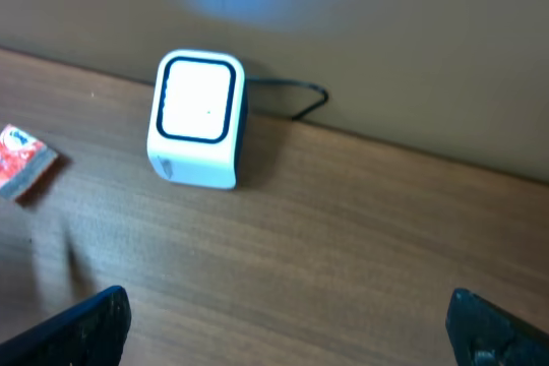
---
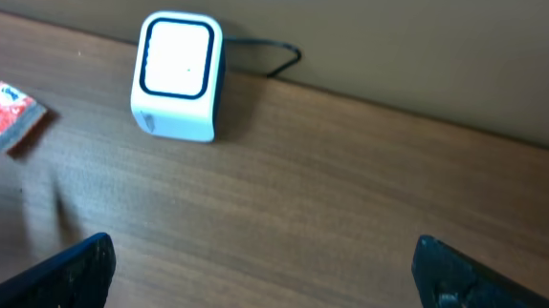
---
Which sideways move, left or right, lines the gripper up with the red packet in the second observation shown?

left

